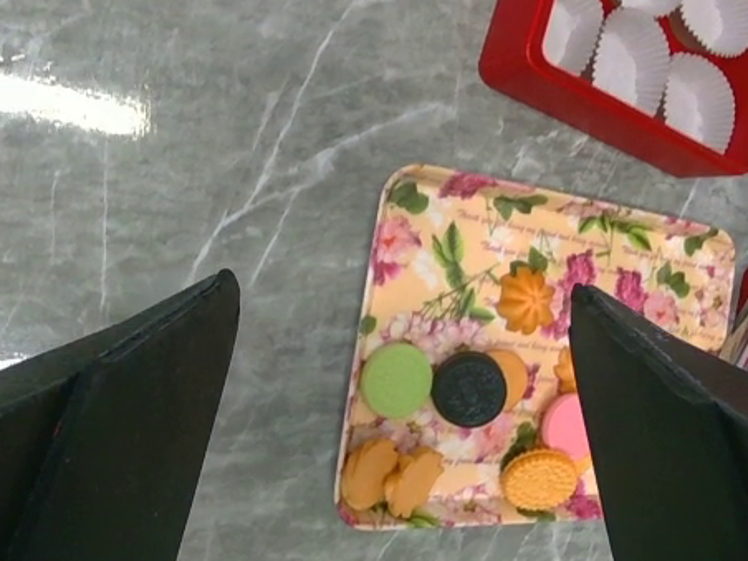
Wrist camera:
A gripper closing on the orange cookie seen at (538, 479) needs an opening of about 4.8 cm.
The black disc seen at (469, 391) is approximately 4.4 cm in width.
Measured across, the round green disc seen at (399, 374) comes to 4.3 cm.
The z-distance from the camera to the red box seen at (513, 65) is 37.6 cm.
The real-world distance between the round green disc seen at (399, 374) and the black disc seen at (469, 391) is approximately 4.3 cm.
In the real scene, the orange cookie seen at (538, 479) and the floral rectangular tray seen at (454, 230) are separated by 16.5 cm, point to point.
Looking through the camera, the black disc seen at (469, 391) is about 38.6 cm away.
